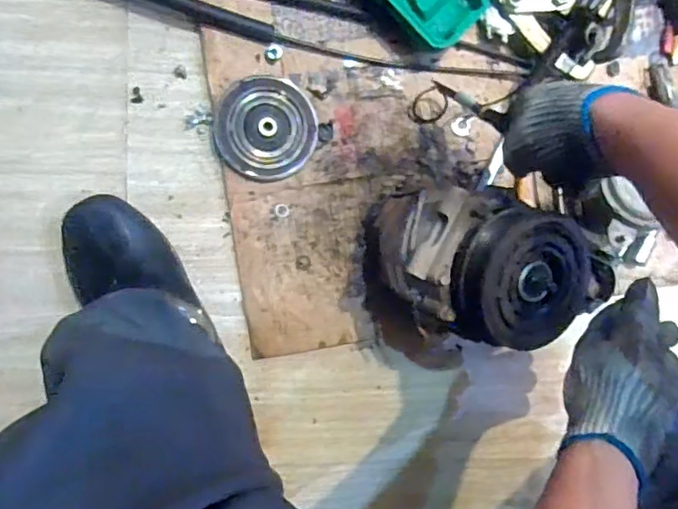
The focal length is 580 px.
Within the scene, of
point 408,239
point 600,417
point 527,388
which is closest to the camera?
point 600,417

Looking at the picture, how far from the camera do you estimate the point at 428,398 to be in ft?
2.097

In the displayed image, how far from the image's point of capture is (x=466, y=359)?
0.644 metres

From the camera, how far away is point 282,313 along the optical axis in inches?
24.12

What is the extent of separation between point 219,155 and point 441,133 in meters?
0.240

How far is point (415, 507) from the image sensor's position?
641 millimetres

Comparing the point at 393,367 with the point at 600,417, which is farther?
the point at 393,367

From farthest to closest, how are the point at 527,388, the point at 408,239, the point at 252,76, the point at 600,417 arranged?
the point at 527,388 → the point at 252,76 → the point at 408,239 → the point at 600,417

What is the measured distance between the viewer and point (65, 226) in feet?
1.826

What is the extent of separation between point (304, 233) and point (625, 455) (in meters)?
0.364

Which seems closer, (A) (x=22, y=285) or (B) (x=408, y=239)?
(B) (x=408, y=239)

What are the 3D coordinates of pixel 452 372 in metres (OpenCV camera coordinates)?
(0.126, 0.131, 0.641)

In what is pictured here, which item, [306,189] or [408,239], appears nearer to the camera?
[408,239]

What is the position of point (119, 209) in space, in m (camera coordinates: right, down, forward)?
(-0.214, -0.043, 0.562)

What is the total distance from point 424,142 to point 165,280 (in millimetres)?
308

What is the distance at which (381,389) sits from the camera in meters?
0.636

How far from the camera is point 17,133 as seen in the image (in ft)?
1.945

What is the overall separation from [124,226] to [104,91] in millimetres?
154

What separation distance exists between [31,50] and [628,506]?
0.655 metres

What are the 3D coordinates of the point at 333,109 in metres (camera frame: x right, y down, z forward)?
(-0.006, -0.154, 0.612)

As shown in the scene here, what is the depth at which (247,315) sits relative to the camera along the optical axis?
0.613 m

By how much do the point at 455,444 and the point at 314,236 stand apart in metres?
0.281

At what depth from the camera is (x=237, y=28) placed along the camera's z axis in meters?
0.597
